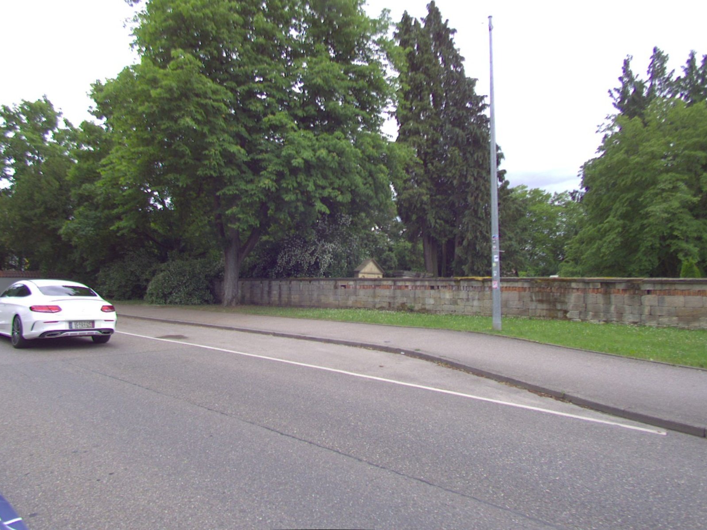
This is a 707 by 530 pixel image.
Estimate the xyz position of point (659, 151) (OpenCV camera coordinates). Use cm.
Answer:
(1824, -659, 2758)

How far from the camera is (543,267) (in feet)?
156

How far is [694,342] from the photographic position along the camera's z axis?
9.97 meters

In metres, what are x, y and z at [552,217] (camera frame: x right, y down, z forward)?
(24.45, -5.77, 56.12)

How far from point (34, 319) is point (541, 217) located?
189 ft

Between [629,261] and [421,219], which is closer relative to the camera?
[421,219]

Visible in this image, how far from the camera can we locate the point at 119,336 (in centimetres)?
833

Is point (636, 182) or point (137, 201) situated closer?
point (137, 201)

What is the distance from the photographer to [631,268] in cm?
2999

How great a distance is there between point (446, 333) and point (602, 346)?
3525 millimetres

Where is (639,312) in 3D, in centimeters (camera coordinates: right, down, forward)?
(789, 126, 1271)

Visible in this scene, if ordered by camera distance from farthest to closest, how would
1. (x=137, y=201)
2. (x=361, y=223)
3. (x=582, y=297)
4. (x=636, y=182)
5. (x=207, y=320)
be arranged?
(x=636, y=182) > (x=361, y=223) > (x=137, y=201) > (x=207, y=320) > (x=582, y=297)

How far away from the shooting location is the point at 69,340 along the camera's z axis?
7.80m

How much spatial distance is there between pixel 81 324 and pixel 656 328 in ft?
45.4

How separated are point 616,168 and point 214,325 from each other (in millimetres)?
29749

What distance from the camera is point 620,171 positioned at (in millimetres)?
31293

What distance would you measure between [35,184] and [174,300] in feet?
45.2

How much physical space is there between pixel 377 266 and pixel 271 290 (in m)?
5.32

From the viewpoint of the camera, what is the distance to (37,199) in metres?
26.9

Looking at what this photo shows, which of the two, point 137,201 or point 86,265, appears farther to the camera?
point 86,265

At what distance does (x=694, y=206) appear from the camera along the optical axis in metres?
30.5

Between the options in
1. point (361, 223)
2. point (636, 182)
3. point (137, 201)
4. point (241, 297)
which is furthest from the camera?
point (636, 182)

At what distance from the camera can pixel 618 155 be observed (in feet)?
98.2
